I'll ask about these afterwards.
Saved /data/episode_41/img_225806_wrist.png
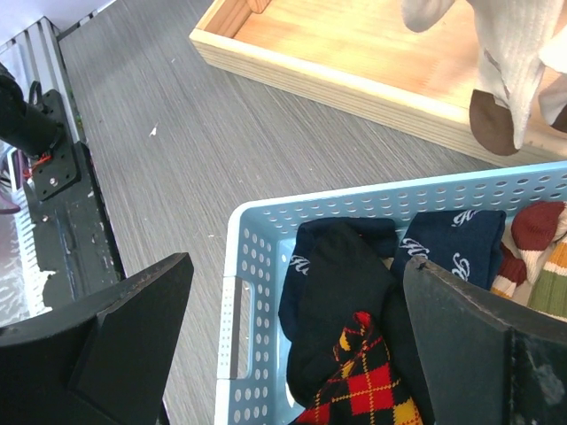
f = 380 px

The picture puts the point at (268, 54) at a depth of 17.2 in.
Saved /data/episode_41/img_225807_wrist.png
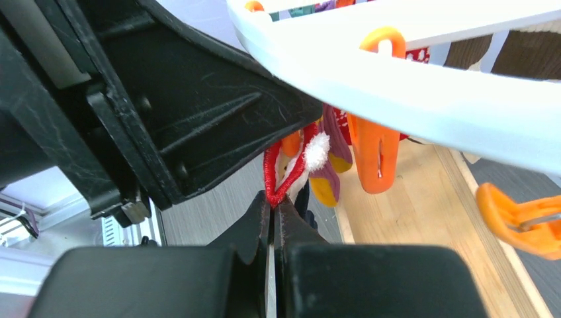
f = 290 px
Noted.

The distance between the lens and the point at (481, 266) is 18.0 in.
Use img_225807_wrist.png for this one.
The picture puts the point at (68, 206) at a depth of 27.3 in.
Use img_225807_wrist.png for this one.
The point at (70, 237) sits 25.7 in from the camera.
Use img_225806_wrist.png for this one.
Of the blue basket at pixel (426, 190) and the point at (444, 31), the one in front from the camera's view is the blue basket at pixel (426, 190).
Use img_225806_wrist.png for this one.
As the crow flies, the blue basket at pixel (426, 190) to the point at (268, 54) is 9.8 in.
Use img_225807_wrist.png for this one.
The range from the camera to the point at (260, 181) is 24.6 in.
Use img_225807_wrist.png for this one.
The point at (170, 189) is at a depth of 4.1 in.
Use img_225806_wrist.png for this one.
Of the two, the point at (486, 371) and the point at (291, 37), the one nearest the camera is the point at (486, 371).
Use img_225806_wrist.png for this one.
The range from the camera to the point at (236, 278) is 12.5 in.
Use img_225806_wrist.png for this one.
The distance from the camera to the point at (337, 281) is 12.6 in.
